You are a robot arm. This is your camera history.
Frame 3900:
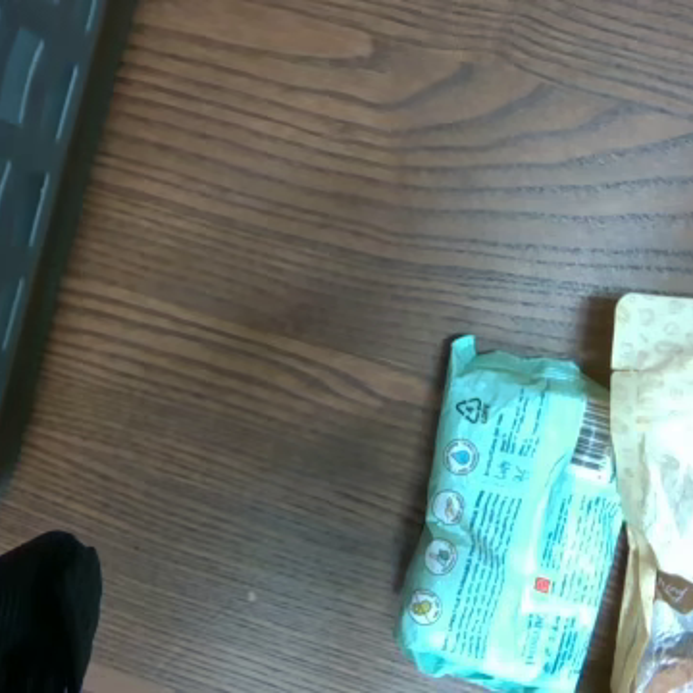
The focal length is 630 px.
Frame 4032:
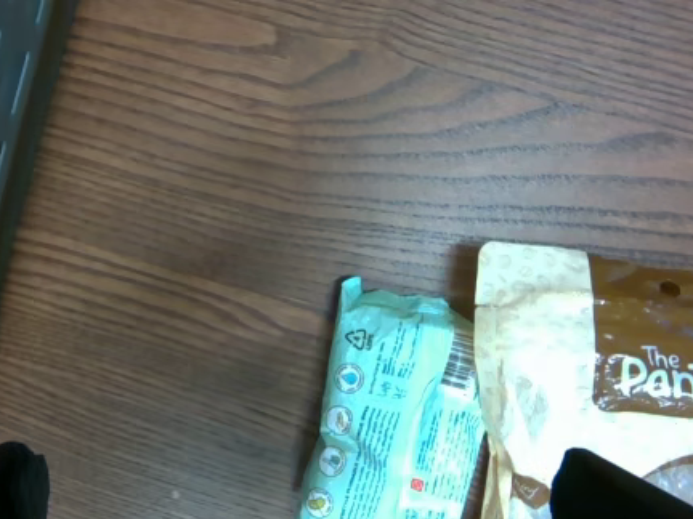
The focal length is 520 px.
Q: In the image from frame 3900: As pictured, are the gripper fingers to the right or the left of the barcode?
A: left
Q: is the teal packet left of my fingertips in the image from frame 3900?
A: nope
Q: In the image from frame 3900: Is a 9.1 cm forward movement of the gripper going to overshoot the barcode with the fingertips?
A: nope
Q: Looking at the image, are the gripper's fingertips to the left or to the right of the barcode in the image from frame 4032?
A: left
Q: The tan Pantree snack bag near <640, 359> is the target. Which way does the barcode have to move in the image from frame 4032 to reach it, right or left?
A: right
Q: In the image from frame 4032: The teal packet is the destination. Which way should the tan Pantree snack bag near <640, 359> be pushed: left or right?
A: left
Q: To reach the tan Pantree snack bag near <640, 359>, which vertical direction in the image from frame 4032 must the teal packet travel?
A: up
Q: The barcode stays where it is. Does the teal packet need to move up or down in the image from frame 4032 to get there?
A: up
